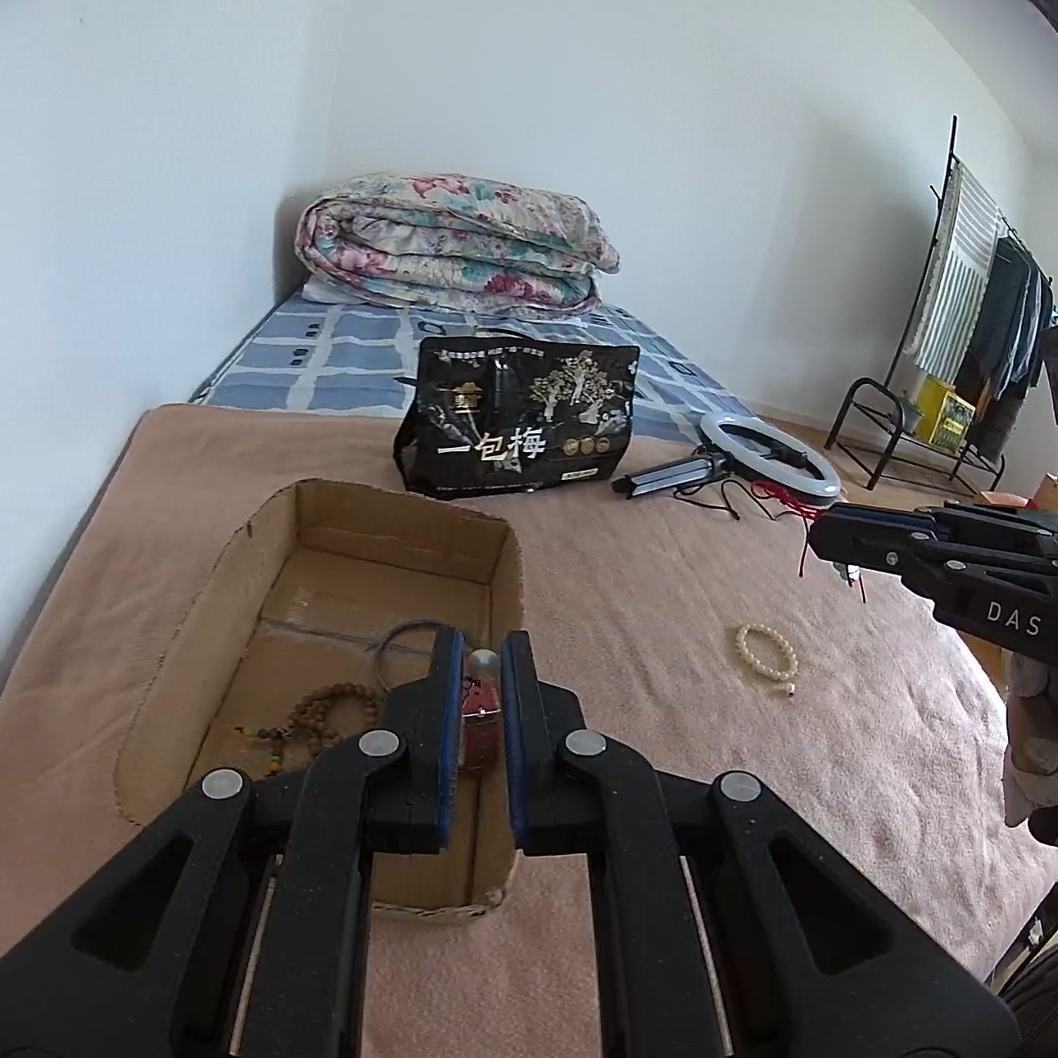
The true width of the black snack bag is 14.9 cm.
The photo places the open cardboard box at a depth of 36.5 cm.
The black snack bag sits 46.6 cm from the camera.
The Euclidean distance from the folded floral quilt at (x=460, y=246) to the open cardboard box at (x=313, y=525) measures 88.7 cm.
